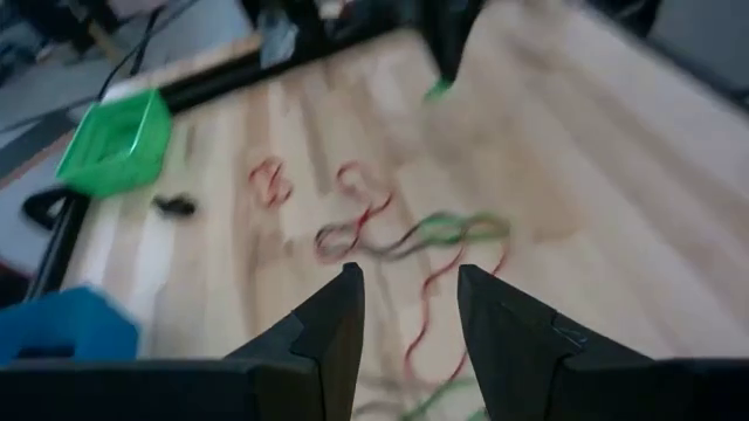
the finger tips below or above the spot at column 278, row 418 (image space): Above.
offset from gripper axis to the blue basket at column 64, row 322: 30.7 centimetres left, then 16.2 centimetres down.
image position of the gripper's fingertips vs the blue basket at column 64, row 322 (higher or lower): Higher.
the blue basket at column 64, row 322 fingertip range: 40.2 centimetres.
